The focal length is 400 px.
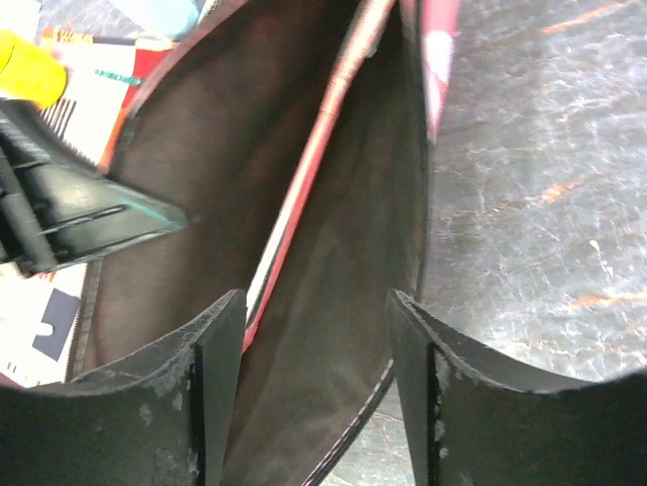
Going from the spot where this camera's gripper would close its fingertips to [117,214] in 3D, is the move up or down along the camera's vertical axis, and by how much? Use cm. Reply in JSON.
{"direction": "up", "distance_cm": 4.0}

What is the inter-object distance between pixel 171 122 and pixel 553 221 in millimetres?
330

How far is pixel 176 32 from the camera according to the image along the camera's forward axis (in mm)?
537

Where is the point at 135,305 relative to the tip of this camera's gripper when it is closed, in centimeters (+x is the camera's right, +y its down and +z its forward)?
(-12.2, 2.0, 11.4)

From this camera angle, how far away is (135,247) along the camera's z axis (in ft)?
0.852

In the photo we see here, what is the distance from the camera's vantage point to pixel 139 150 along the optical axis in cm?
24.7

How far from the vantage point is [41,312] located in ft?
1.845

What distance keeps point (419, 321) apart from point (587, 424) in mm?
66

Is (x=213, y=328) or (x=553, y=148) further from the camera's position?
(x=553, y=148)

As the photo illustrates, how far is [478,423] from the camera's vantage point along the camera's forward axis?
6.4 centimetres

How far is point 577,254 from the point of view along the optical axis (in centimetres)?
34.5

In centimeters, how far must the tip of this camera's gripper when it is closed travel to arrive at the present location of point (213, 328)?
5.2

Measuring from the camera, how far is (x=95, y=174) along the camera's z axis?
0.795 ft

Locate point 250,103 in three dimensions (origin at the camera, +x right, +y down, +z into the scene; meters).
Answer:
(-0.050, -0.098, 0.275)

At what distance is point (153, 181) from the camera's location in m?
0.253

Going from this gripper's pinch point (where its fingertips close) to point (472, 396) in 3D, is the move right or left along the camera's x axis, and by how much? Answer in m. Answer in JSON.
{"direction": "right", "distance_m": 0.028}

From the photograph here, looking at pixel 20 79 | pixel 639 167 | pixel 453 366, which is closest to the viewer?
pixel 453 366

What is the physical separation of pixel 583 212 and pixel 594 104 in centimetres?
10.3

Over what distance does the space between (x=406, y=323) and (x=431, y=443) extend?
3.3cm

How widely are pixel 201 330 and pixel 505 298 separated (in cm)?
32.5

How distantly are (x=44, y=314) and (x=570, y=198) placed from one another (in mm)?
670

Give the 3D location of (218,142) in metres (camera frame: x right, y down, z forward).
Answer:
(-0.070, -0.069, 0.269)

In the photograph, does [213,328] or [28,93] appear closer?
[213,328]

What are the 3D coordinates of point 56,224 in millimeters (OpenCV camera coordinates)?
(-167, -12, 245)

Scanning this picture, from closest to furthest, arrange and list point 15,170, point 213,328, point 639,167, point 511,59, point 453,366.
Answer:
point 453,366
point 213,328
point 15,170
point 639,167
point 511,59

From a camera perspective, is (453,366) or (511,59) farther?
(511,59)

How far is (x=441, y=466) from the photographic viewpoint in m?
0.084
